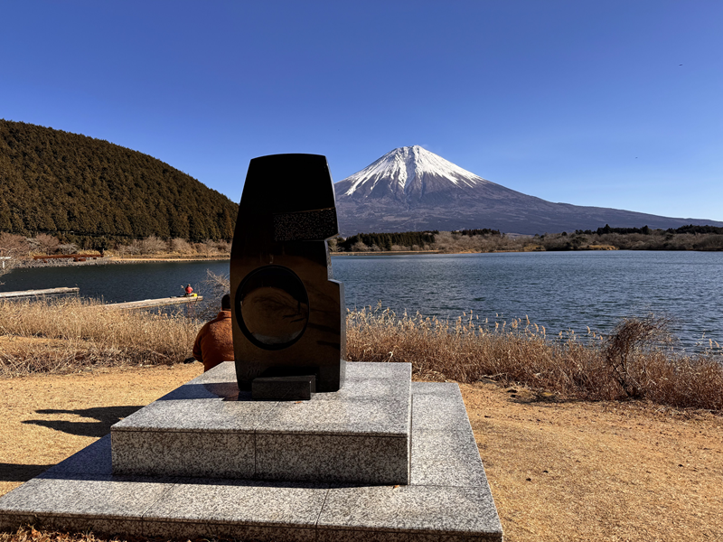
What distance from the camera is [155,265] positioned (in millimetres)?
74312

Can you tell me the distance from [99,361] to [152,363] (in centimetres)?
100

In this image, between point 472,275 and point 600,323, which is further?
point 472,275

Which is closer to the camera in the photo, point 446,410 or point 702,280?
point 446,410

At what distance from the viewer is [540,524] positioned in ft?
11.0

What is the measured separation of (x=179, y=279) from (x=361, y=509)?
45.3 metres

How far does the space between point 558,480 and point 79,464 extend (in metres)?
4.04

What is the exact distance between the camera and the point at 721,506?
3760 millimetres

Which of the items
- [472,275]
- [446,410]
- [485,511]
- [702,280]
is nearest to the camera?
[485,511]

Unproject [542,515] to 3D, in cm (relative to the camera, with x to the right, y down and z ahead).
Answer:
(135, 183, 349)

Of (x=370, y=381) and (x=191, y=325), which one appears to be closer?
(x=370, y=381)

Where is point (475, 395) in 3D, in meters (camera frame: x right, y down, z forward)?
(1.87, 2.03, 7.62)

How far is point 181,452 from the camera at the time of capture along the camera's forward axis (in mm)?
3447

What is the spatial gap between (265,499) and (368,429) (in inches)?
32.5

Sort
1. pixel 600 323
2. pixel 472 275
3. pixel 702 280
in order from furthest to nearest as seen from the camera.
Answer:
pixel 472 275 → pixel 702 280 → pixel 600 323

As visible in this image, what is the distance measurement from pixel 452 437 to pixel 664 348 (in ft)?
24.4

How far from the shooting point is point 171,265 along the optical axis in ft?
243

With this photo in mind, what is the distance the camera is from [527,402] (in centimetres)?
725

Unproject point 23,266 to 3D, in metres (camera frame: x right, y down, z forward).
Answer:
(-41.80, -0.61, 57.62)

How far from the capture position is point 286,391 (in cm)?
413

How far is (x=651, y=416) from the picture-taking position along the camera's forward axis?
6418 millimetres

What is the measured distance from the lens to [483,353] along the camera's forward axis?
9.31 metres

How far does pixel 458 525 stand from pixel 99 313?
41.2ft
